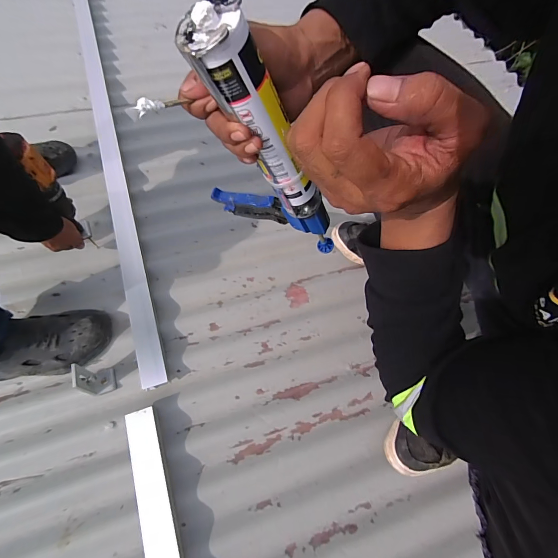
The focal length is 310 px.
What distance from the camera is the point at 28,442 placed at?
52.8cm

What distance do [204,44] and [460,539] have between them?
2.502 ft

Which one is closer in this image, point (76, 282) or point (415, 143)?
point (415, 143)

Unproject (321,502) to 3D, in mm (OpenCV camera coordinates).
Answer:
(73, 385, 538)

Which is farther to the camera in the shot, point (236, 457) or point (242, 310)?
point (242, 310)

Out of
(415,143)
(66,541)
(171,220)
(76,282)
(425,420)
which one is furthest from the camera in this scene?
(171,220)

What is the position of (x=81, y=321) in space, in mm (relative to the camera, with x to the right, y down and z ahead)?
(-366, 79, 579)

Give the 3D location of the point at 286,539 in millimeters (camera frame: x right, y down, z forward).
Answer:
(12, 425, 510)

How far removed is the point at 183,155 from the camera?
2.702ft

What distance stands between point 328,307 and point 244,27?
1.789 ft

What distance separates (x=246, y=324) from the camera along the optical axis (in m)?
0.655

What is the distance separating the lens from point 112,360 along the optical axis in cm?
59.9

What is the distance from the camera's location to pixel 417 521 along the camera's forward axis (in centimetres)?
53.1

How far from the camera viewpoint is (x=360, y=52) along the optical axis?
0.322 meters

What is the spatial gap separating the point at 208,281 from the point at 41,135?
622 millimetres

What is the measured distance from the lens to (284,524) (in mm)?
514

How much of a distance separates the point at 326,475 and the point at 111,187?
0.746 metres

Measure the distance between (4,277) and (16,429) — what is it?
1.003 ft

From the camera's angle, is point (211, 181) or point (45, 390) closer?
point (45, 390)

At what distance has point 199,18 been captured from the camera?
0.210 m

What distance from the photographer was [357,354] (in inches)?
25.62

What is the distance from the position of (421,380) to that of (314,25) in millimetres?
343

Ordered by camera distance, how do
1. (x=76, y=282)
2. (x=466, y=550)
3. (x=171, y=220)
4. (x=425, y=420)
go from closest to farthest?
(x=425, y=420)
(x=466, y=550)
(x=76, y=282)
(x=171, y=220)
